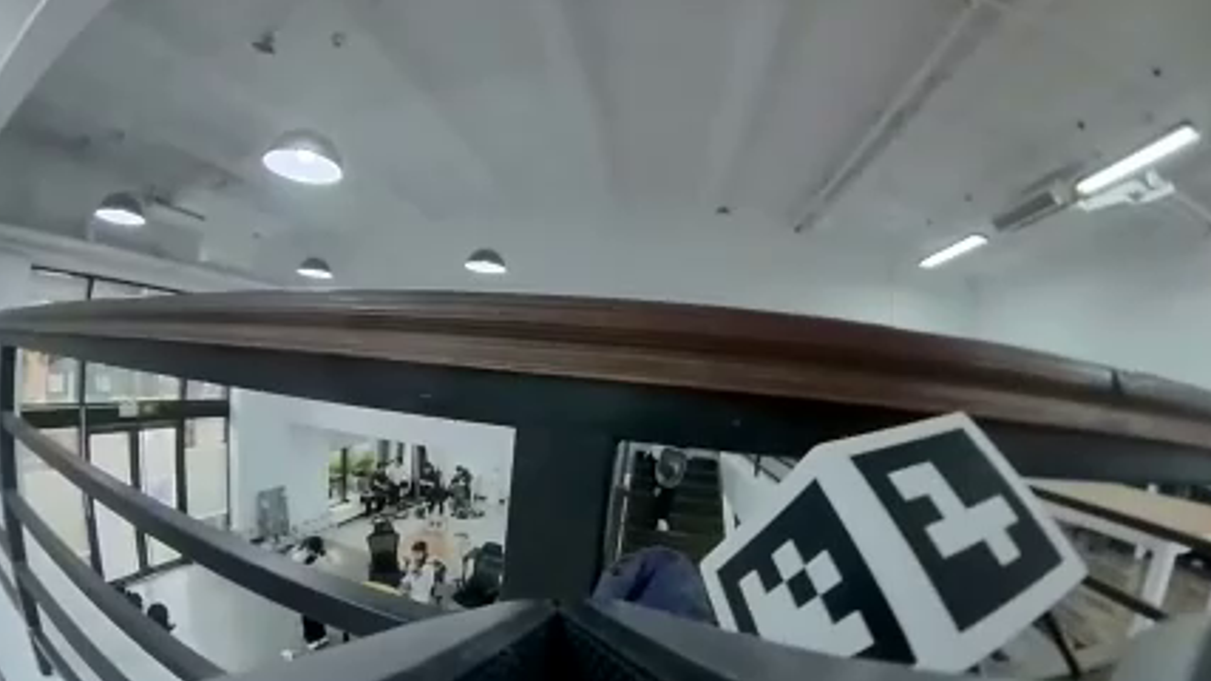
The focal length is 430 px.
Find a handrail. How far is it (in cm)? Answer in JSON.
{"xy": [631, 341], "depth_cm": 24.5}
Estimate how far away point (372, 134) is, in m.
4.366
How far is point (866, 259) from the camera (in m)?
5.477
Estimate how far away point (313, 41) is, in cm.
277.6
